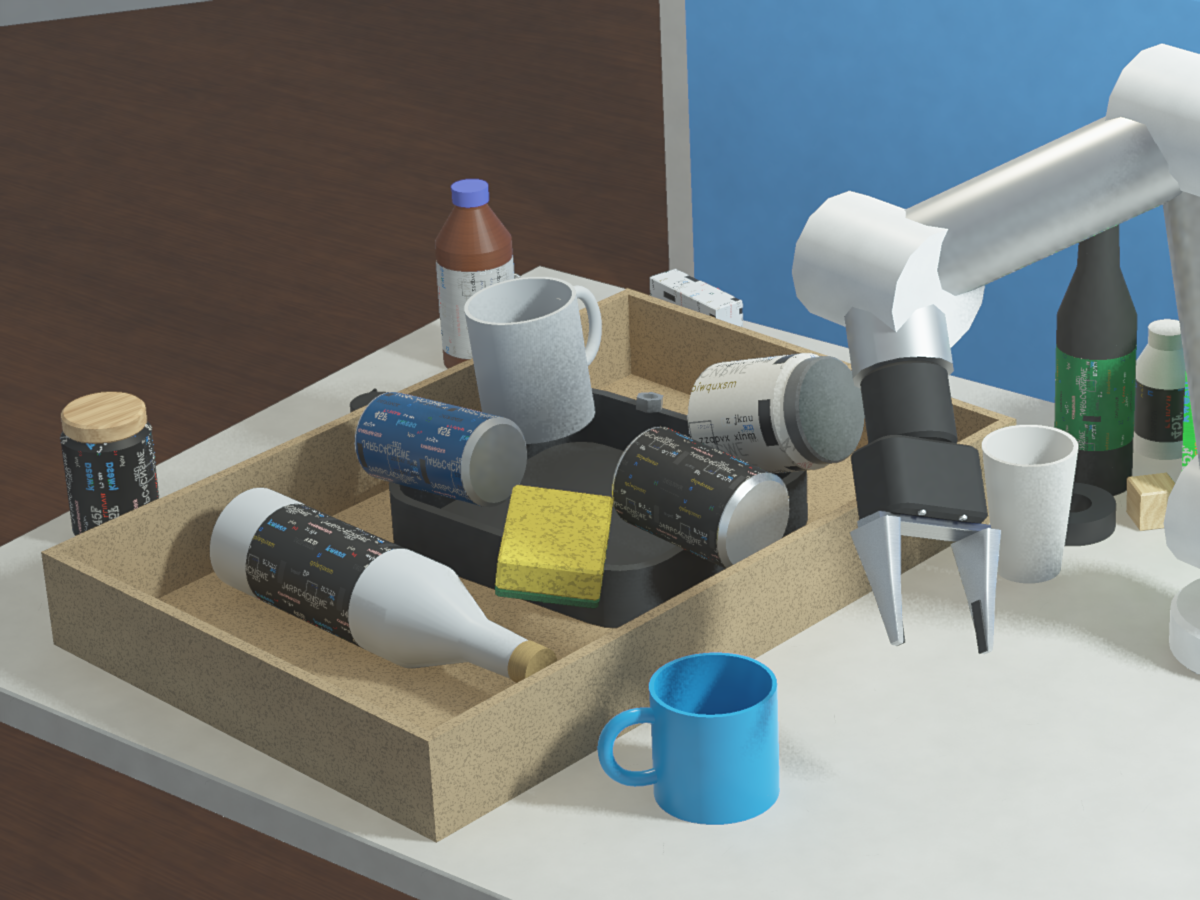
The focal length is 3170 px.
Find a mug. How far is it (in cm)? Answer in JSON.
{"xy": [534, 354], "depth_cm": 237.8}
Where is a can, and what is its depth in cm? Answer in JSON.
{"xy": [699, 497], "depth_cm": 220.2}
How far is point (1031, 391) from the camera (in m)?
2.880
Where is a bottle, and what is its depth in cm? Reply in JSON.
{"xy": [468, 262], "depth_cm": 261.1}
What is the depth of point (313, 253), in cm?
461.4
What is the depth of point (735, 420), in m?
2.312
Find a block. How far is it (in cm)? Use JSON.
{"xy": [1148, 499], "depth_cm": 234.1}
